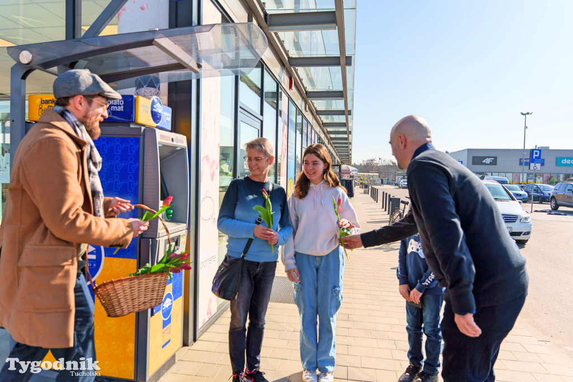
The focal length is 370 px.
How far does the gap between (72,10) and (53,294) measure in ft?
7.62

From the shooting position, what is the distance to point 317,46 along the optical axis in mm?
6609

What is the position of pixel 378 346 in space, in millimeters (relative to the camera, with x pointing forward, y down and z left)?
(3564, 1507, -893)

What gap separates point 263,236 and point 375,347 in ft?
6.14

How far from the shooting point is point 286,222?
283 cm

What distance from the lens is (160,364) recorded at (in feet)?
9.34

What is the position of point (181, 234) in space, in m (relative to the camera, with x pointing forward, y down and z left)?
(2.88, 0.34, 0.82)

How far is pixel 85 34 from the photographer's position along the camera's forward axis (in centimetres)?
242

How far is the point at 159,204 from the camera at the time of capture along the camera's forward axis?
8.23 feet

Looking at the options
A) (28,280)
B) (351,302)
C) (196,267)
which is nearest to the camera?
(28,280)

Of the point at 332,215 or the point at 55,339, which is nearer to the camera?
the point at 55,339

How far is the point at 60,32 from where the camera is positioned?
3.18m

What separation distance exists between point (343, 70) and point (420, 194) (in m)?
6.20

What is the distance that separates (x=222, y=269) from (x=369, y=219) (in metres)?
11.9

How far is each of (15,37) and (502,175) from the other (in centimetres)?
6607

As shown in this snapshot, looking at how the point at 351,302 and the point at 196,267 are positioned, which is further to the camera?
the point at 351,302

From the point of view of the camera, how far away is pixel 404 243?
9.70 ft

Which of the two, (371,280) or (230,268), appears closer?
(230,268)

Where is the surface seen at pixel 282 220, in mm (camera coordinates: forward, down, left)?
(2812, 225, 32)

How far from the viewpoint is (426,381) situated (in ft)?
9.02

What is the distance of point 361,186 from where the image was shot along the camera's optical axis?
52.5 metres

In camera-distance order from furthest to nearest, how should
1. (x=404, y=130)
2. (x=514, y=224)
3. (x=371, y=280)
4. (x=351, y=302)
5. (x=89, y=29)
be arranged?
(x=514, y=224)
(x=371, y=280)
(x=351, y=302)
(x=89, y=29)
(x=404, y=130)

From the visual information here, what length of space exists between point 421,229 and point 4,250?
6.37 feet
